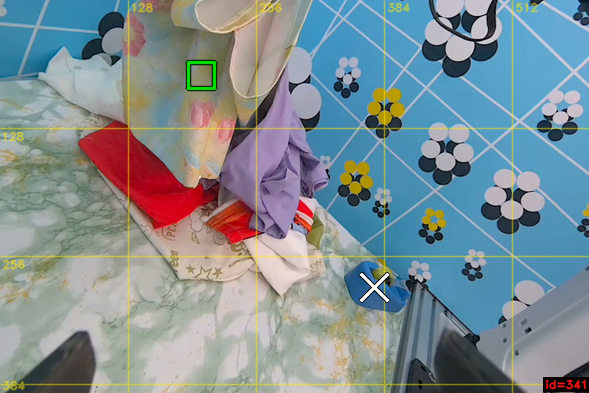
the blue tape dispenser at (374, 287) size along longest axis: 0.117 m.
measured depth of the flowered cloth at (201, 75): 0.356 m.
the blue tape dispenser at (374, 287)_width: 0.079 m.
